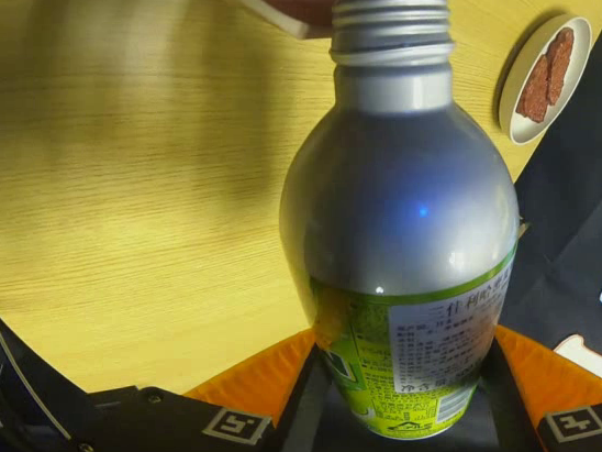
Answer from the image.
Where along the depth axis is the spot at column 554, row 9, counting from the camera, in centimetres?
Maybe 27.4 centimetres.
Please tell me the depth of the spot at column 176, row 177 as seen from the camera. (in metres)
0.238 metres.
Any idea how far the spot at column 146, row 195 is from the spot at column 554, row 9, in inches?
Close to 19.1 inches.
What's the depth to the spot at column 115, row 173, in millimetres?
Maybe 212 millimetres.
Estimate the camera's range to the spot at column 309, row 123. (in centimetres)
It's 26.0 centimetres away.
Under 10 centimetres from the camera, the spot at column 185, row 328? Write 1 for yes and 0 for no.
0
